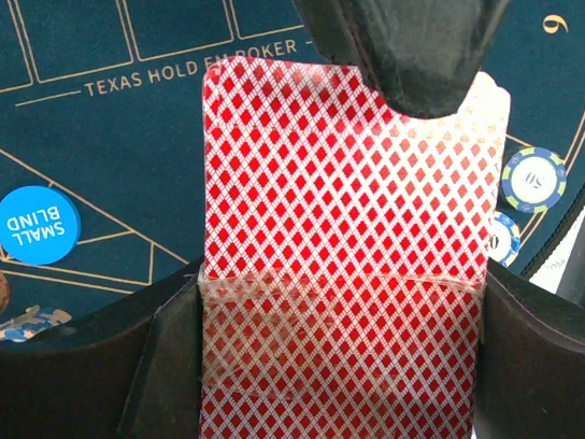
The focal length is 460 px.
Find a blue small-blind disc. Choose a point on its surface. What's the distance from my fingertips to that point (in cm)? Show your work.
Where the fingertips would meet: at (349, 244), depth ≈ 14.9 cm
Blue small-blind disc: at (36, 217), depth ≈ 28.4 cm
Ahead = object depth - fingertip depth = 28.4 - 14.9 = 13.5 cm
Right of the fingertips ≈ -19.6 cm
Down from the fingertips ≈ 0.1 cm
Distance = √(ahead² + right² + down²) = √(13.5² + (-19.6)² + 0.1²) = 23.8 cm
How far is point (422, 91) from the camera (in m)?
0.071
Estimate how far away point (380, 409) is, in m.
0.105
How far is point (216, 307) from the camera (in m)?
0.100
